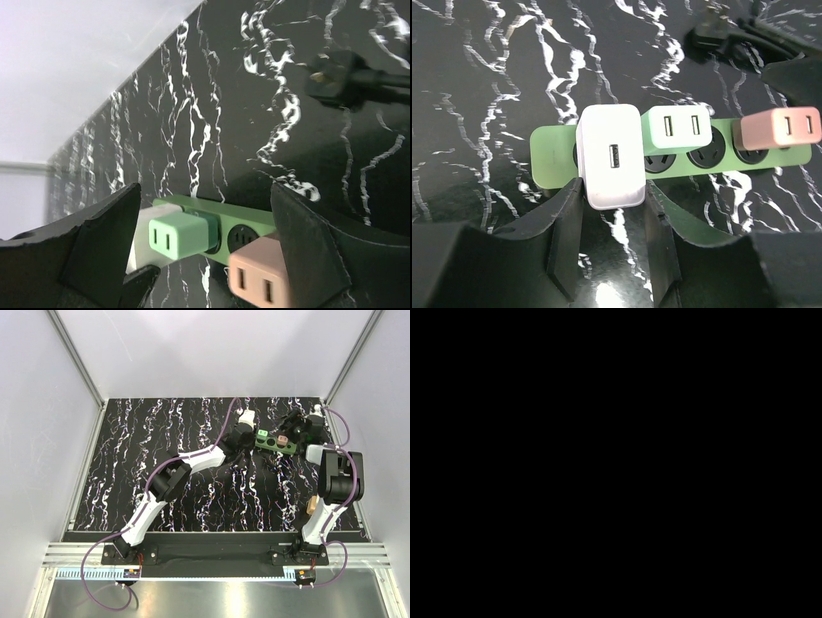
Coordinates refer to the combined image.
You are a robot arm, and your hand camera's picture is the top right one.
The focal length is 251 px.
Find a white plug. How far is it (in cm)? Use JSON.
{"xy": [610, 154], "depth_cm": 13.1}
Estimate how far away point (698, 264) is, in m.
0.051
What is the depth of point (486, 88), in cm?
21.5
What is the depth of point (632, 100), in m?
0.241
